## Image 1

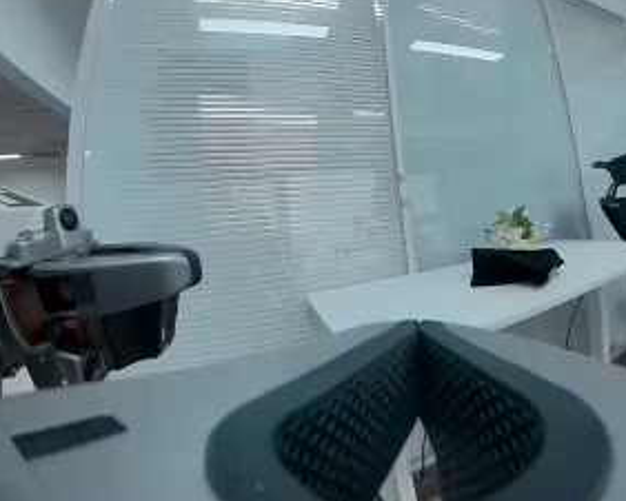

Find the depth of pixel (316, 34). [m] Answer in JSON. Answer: {"answer_m": 1.130}
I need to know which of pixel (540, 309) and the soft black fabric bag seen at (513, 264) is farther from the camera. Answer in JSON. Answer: {"answer": "soft black fabric bag seen at (513, 264)"}
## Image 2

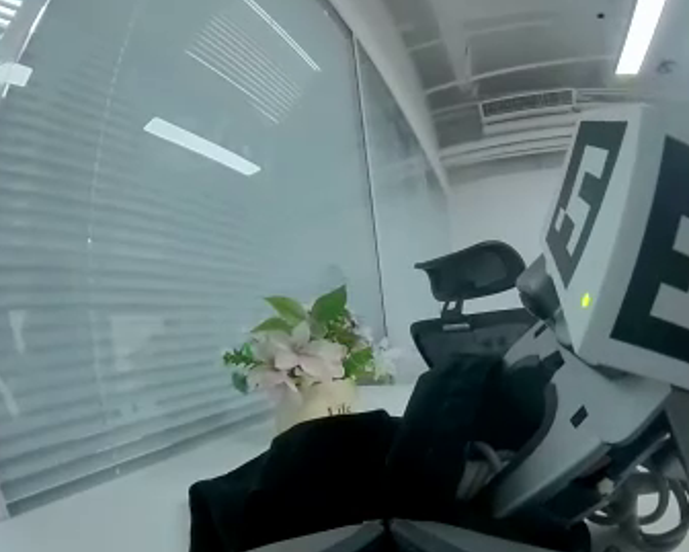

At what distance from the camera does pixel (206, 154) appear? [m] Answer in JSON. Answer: {"answer_m": 0.561}
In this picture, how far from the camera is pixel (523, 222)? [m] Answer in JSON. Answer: {"answer_m": 3.008}
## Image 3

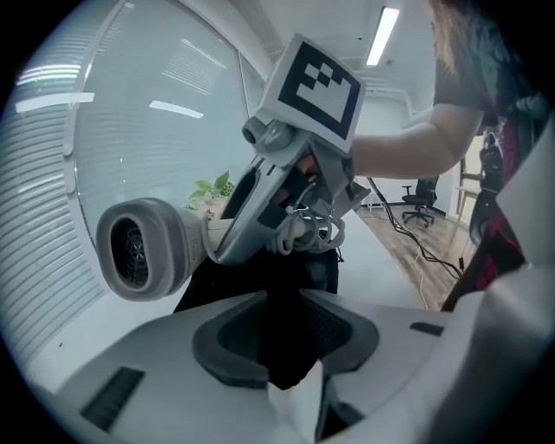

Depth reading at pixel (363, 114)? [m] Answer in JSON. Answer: {"answer_m": 2.143}
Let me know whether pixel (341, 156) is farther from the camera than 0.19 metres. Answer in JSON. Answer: {"answer": false}
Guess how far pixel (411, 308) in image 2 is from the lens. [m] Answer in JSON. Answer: {"answer_m": 1.434}
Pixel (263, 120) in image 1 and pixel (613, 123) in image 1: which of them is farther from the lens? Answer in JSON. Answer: {"answer": "pixel (613, 123) in image 1"}
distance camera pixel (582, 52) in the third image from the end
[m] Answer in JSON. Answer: {"answer_m": 1.357}
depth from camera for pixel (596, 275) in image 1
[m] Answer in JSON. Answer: {"answer_m": 0.697}
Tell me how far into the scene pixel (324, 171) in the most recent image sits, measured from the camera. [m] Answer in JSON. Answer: {"answer_m": 0.097}
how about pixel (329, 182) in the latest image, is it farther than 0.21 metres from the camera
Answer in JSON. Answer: {"answer": false}
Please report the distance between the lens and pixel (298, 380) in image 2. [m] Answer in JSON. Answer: {"answer_m": 0.366}
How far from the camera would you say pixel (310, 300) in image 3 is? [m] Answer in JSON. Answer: {"answer_m": 0.065}
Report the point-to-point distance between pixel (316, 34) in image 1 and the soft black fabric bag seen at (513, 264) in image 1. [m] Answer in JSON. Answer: {"answer_m": 1.091}
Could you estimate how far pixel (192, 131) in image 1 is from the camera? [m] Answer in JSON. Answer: {"answer_m": 1.093}
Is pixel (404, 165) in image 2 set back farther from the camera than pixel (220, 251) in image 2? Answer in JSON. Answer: {"answer": true}
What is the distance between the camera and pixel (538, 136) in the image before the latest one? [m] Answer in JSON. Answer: {"answer_m": 2.790}
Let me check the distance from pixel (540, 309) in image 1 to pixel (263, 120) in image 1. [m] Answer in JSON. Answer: {"answer_m": 1.017}
